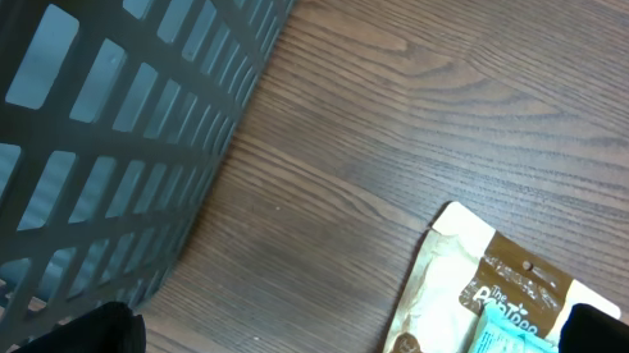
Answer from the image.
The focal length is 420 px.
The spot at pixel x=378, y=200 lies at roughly 13 inches from the camera.
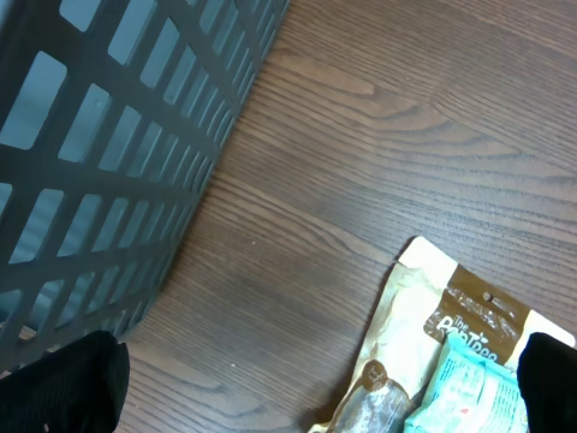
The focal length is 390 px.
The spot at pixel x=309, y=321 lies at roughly 13 inches from the camera.
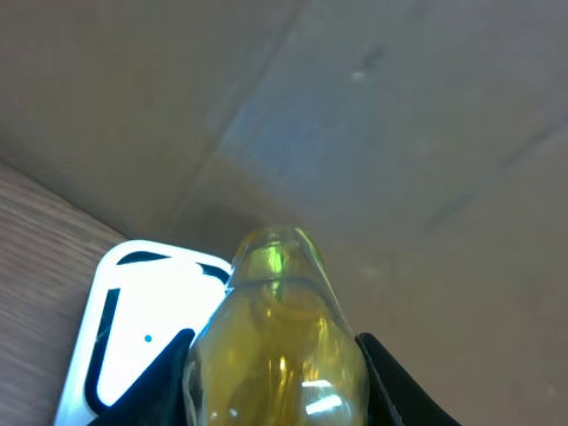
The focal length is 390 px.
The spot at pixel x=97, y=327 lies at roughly 8 inches from the camera.
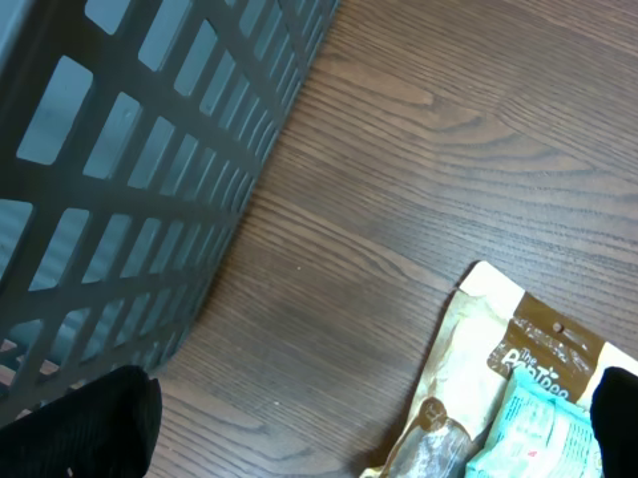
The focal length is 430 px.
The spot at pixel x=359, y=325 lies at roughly 13 inches from the camera.
